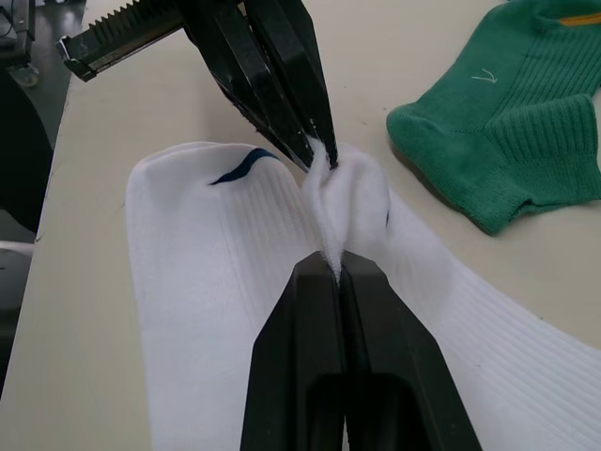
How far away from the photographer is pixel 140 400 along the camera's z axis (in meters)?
0.123

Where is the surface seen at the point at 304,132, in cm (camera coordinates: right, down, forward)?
(0.1, -2.5, 10.2)

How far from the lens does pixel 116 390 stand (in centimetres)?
12.5

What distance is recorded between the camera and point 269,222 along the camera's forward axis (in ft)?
0.522

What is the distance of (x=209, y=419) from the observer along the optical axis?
0.116 meters

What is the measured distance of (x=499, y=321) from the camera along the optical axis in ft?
0.452

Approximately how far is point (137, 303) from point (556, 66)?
0.265 metres

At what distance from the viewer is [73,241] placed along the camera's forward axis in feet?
0.522

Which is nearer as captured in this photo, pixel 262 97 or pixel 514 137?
pixel 262 97

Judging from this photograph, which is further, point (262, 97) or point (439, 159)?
point (439, 159)

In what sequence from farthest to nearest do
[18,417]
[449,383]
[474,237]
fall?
1. [474,237]
2. [18,417]
3. [449,383]

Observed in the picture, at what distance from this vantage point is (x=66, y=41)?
0.128 meters

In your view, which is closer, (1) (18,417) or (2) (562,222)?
(1) (18,417)

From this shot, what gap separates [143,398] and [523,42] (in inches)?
11.55

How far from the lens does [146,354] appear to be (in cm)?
12.9

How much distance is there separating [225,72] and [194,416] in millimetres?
105

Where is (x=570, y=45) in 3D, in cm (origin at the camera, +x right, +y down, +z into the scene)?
(17.2, -11.4, 23.2)

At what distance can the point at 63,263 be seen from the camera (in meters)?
0.153

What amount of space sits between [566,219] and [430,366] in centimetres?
14.5

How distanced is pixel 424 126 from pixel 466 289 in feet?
0.266

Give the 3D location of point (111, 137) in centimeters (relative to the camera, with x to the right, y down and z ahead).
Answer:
(-10.1, -4.6, 19.6)

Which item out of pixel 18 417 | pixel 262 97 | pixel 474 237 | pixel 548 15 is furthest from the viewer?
pixel 548 15

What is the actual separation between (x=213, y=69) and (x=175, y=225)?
0.256 ft
